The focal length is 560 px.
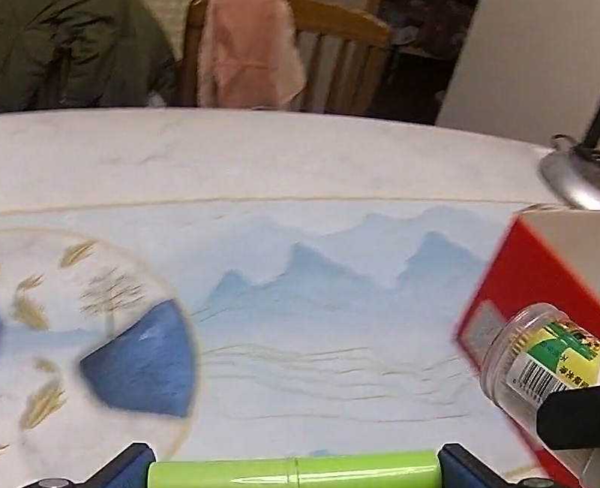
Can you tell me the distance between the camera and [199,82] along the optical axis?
1.099 meters

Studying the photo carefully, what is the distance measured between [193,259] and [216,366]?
100 mm

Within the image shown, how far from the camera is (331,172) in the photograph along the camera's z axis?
21.50 inches

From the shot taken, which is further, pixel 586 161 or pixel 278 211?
pixel 586 161

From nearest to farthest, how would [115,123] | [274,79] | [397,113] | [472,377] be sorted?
[472,377]
[115,123]
[274,79]
[397,113]

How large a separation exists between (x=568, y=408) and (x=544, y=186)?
587mm

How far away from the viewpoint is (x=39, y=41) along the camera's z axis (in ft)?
3.419

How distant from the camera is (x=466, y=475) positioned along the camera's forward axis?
115 mm

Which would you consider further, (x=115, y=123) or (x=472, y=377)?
(x=115, y=123)

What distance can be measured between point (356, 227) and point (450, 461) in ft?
1.170

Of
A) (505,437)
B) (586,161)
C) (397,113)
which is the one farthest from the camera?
(397,113)

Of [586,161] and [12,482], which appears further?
[586,161]

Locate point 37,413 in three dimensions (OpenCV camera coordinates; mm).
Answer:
(-141, 87, 267)

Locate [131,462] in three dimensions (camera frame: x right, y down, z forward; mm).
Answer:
(-41, 51, 123)

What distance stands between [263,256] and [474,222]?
23.4 cm

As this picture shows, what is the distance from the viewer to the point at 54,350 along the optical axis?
303 mm

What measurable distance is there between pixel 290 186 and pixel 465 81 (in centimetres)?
87.3

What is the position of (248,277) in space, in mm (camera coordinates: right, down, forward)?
(-36, 23, 394)

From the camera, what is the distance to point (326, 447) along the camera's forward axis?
0.292 m

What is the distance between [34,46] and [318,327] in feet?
3.290

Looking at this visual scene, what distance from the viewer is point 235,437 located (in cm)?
28.5

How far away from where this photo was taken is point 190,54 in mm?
1075

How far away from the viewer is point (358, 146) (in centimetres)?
61.0
